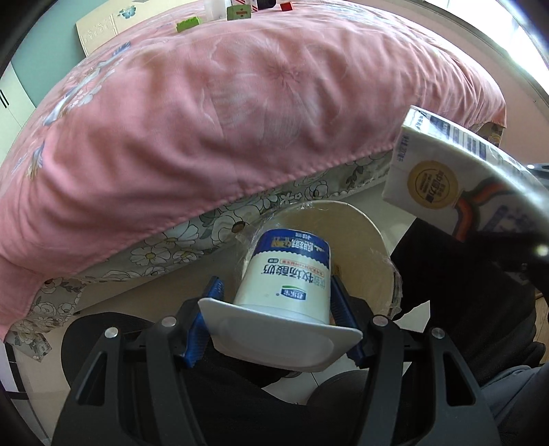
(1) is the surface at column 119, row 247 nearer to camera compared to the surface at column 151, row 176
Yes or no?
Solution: no
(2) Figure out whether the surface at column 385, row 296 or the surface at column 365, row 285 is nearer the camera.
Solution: the surface at column 385, row 296
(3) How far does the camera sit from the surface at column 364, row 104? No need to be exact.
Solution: 19 cm
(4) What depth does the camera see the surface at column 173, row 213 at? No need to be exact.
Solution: 20 cm
